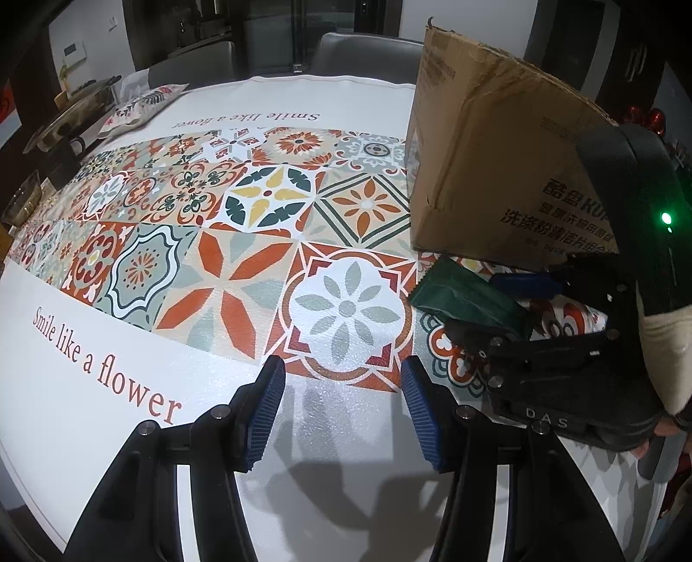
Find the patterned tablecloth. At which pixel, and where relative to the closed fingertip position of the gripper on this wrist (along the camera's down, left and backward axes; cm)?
(242, 242), offset (-7.5, 7.8, -6.6)

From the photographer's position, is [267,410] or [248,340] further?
[248,340]

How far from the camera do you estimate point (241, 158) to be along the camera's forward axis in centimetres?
25.7

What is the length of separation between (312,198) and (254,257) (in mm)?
76

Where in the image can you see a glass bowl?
(26,199)

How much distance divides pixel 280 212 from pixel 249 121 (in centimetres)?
22.3

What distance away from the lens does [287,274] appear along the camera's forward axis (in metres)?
0.18

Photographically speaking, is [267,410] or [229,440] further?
[267,410]

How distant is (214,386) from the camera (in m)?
0.14

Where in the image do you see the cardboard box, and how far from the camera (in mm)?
(498,156), 109 mm

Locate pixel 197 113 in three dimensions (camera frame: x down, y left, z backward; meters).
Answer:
(-0.333, 0.269, -0.351)

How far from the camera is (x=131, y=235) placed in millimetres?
201

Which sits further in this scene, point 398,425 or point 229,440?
point 398,425

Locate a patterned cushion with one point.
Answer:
(139, 108)

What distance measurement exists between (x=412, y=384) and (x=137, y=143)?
21.56 inches

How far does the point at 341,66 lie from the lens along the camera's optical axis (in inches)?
17.22

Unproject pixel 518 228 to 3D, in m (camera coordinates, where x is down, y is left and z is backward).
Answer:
(-0.045, -0.122, -0.151)

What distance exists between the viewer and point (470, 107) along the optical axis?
9.1cm

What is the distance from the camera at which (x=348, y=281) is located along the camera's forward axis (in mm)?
182

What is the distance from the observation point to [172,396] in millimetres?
137

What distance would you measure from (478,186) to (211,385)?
19.9 centimetres
